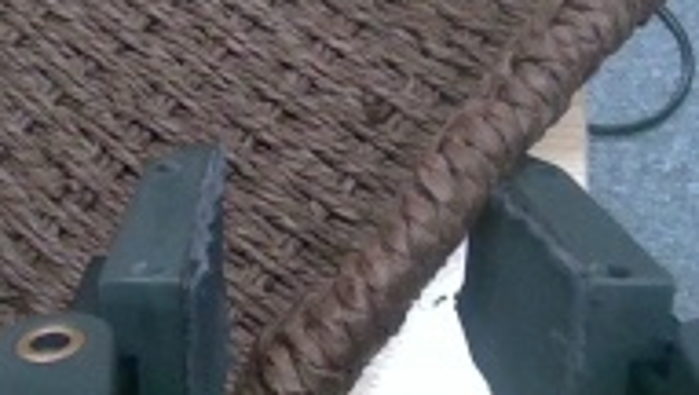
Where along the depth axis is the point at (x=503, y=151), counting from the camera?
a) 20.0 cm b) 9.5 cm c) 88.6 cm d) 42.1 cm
b
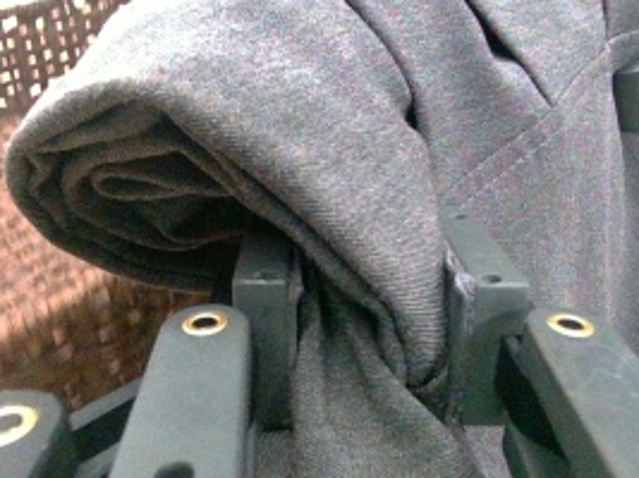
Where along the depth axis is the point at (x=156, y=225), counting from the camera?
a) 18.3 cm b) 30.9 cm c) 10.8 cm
c
